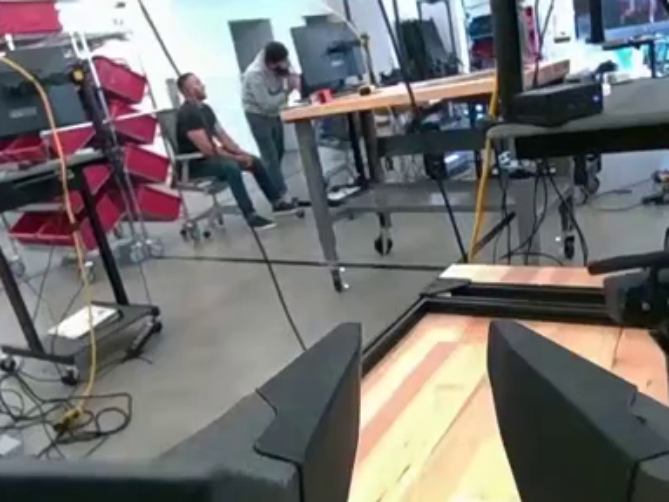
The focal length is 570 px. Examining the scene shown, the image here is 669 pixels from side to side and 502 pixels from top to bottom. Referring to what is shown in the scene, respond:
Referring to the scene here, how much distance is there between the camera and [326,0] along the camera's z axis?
5.626m

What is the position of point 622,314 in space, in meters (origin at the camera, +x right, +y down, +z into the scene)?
(0.218, 0.048, 0.408)

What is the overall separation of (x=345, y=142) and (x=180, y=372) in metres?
1.781

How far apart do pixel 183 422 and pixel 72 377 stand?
81.7 centimetres

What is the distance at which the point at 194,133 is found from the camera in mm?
4244

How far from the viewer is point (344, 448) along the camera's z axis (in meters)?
0.080

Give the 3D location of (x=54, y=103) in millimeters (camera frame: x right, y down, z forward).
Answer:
(-1264, -669, 2654)

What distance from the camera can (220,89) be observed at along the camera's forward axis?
561.5 centimetres

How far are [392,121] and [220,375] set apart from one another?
5.999 ft

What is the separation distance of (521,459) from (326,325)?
2683 millimetres

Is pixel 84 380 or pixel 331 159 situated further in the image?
pixel 331 159

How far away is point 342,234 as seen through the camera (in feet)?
13.563

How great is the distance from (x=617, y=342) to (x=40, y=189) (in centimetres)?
263.8

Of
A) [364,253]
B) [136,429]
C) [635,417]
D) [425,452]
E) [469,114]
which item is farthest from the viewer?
[364,253]

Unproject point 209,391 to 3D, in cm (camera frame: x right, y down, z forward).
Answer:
(-50.8, 57.9, 237.3)

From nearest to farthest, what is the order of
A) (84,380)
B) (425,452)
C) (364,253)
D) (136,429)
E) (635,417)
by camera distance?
(635,417), (425,452), (136,429), (84,380), (364,253)

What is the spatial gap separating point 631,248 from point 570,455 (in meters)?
3.151

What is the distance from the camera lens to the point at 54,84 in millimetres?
2652

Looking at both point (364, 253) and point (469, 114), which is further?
point (364, 253)

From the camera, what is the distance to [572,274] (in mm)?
895

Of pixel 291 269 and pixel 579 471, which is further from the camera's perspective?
pixel 291 269

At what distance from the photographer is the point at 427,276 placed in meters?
3.066

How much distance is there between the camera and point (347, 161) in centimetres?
374.8
